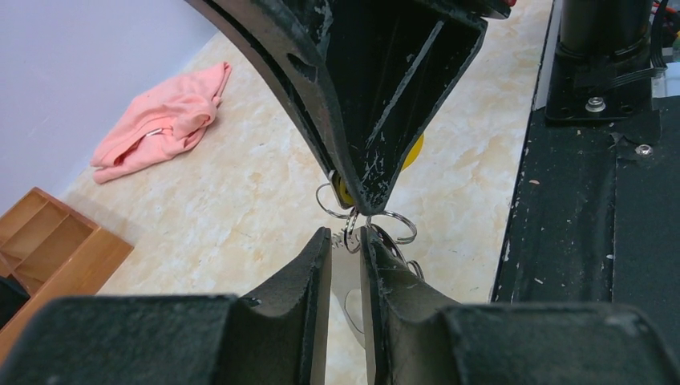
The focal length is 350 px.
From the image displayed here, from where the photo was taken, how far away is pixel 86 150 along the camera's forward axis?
637 millimetres

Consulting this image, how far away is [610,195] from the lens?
0.24 metres

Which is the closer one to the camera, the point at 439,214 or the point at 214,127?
the point at 439,214

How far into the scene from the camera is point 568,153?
0.885 ft

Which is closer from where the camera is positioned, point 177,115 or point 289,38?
point 289,38

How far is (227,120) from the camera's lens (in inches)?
20.62

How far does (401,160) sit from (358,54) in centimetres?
4.8

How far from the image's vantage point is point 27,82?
0.56 m

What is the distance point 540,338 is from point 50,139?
77.5cm

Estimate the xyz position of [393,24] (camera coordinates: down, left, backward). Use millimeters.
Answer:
(-50, -14, -103)

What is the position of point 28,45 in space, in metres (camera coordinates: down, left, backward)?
(-0.239, 0.515, -0.557)

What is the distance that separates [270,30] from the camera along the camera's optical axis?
73mm

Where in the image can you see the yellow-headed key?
(414, 152)

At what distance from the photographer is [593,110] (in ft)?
0.90

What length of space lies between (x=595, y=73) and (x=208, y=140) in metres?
0.47

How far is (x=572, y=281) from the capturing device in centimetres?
21.5

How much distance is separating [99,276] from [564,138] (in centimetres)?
49.1

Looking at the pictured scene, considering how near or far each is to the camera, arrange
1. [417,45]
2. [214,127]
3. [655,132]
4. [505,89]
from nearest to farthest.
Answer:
[417,45], [655,132], [505,89], [214,127]
